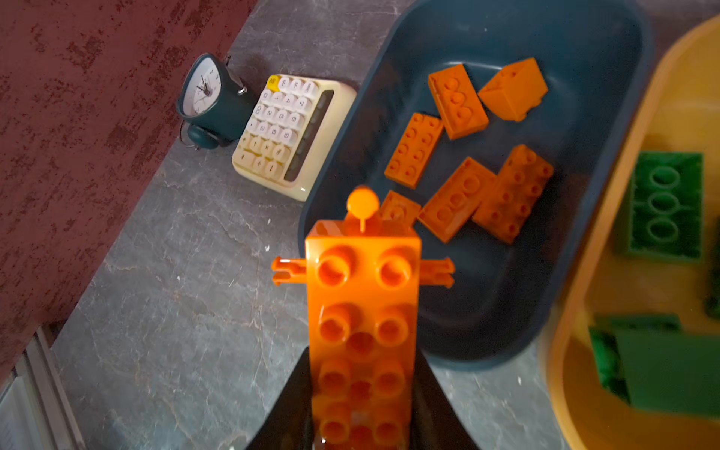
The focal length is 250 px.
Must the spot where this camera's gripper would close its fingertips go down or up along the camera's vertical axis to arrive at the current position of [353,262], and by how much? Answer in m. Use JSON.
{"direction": "up", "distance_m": 0.040}

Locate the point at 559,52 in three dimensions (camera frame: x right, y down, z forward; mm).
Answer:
(155, -119, 191)

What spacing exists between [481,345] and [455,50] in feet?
0.77

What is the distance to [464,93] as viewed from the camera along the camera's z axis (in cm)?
22.6

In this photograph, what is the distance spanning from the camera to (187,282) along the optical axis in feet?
1.03

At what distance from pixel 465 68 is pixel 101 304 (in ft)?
1.78

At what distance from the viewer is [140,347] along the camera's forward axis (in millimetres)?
316

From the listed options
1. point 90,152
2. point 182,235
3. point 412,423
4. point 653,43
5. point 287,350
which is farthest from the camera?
point 90,152

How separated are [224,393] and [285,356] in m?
0.08

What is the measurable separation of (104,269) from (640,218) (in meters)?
0.60

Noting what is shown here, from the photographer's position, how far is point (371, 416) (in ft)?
0.26

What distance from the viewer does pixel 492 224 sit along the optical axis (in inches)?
7.37

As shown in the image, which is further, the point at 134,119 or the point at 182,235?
the point at 134,119

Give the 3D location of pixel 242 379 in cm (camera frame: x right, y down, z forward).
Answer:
(-11.4, 15.1, 25.6)

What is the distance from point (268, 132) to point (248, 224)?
0.10 metres

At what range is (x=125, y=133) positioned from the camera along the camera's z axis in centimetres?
38.2

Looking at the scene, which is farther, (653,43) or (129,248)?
(129,248)

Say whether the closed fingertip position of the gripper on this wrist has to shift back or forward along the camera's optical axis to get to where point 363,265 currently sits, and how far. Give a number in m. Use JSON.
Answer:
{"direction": "back", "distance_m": 0.024}

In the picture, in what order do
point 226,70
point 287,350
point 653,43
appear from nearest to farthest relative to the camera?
point 653,43 < point 287,350 < point 226,70

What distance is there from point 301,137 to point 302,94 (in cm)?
5.2

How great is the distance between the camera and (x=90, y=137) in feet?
1.16

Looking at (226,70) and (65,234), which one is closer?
(226,70)

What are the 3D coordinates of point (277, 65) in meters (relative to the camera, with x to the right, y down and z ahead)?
(-0.107, -0.197, 0.345)

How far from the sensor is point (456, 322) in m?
0.19

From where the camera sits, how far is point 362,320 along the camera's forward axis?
74 millimetres

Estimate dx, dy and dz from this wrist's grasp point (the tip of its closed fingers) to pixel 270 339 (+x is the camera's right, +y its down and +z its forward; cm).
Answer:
(-8.6, 6.1, 16.0)

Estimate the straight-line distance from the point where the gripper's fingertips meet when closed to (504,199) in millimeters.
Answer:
156
